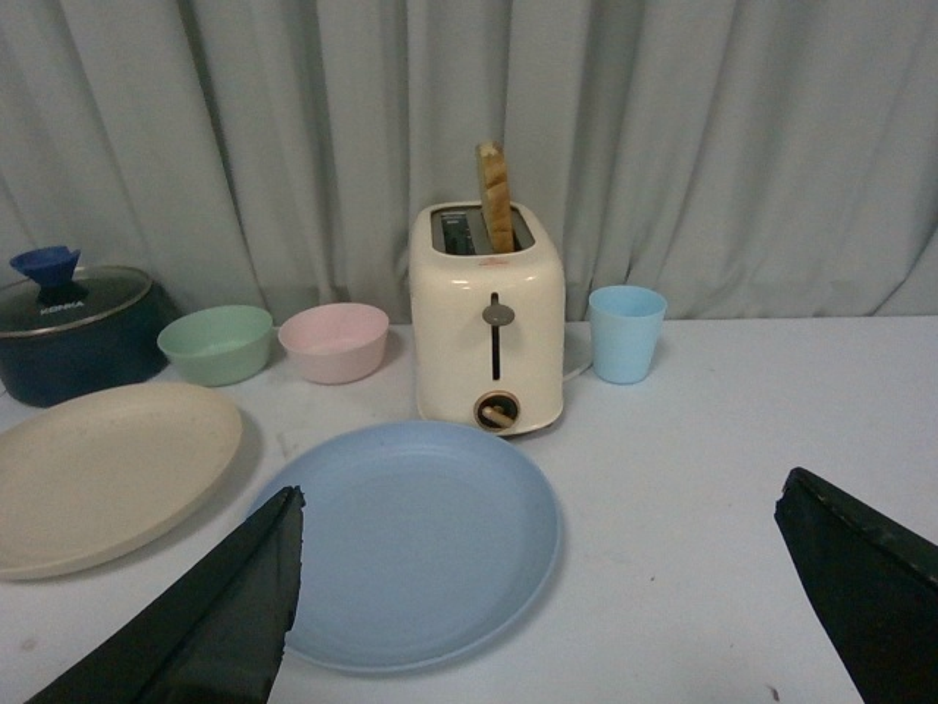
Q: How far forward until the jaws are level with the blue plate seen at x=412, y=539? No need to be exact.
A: about 23 centimetres
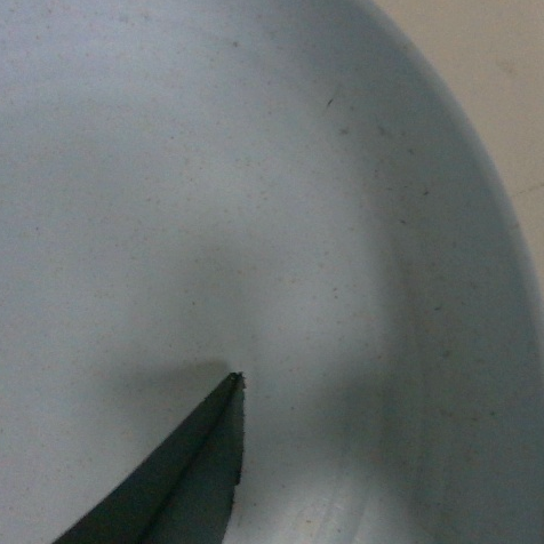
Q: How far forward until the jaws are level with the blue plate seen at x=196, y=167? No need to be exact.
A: about 3 centimetres
